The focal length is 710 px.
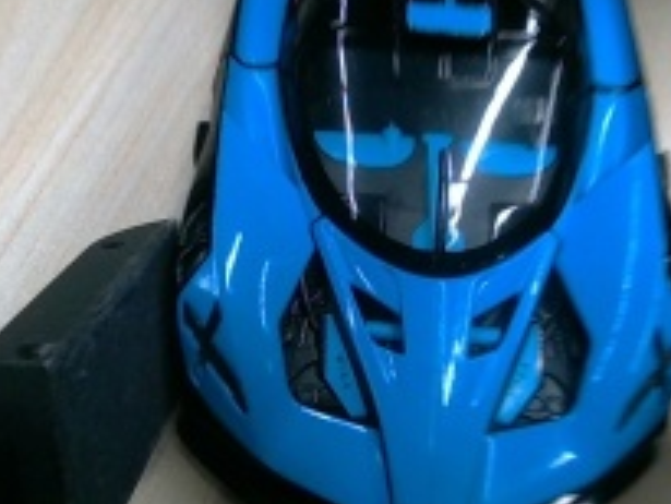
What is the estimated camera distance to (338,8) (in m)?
0.091

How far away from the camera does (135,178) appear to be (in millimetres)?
121

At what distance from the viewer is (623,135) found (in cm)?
8.4

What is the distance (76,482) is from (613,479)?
5.6 cm

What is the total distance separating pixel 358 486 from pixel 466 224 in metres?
0.031

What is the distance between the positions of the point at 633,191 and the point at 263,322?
0.149 feet

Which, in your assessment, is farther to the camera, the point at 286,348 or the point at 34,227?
the point at 34,227

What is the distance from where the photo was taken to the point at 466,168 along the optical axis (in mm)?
84

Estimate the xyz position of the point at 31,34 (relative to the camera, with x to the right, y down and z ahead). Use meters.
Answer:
(-0.057, -0.041, 0.134)

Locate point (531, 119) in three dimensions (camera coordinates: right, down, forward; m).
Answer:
(0.024, -0.016, 0.085)

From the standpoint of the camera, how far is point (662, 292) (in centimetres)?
7.8

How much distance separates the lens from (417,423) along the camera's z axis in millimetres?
77

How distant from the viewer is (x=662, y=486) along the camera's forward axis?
0.100 m

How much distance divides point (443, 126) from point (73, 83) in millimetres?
76

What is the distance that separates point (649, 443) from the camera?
80mm

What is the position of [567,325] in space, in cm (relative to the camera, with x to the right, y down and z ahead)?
(2.6, 0.8, 7.9)

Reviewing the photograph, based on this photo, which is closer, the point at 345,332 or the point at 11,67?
the point at 345,332

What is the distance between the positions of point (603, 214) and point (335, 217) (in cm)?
3.1

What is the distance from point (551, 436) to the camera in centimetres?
7.6
